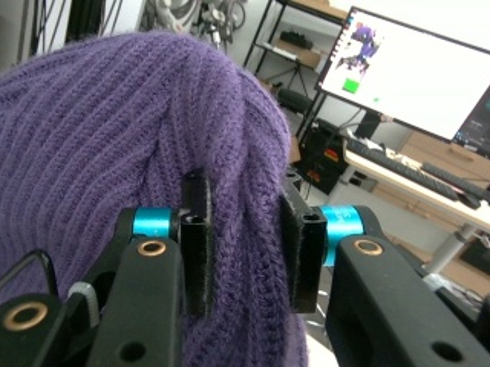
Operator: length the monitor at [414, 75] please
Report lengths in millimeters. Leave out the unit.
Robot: 607
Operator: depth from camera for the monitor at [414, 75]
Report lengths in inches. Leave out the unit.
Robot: 53.9
